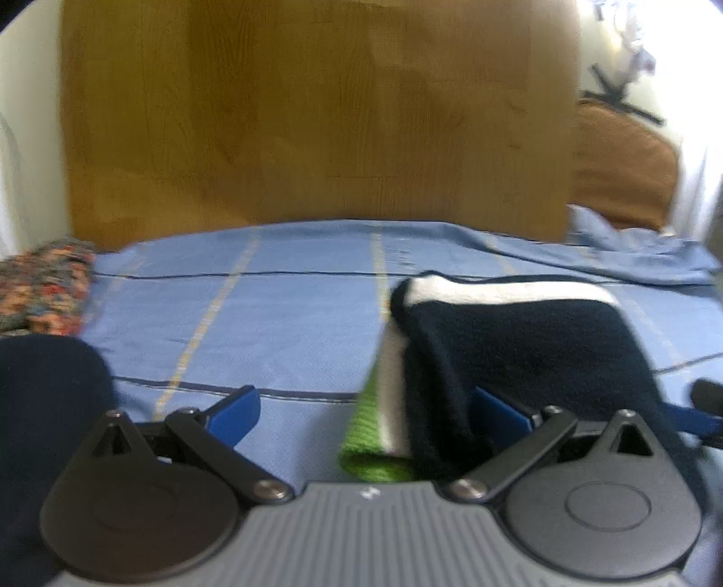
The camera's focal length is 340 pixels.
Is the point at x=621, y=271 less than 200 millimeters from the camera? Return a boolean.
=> False
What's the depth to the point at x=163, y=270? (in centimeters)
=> 34.1
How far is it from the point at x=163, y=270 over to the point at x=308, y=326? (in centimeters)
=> 21.2
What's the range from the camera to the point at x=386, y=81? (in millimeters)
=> 348
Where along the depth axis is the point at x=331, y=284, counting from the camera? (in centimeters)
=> 32.8
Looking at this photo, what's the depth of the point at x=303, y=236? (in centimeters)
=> 41.7
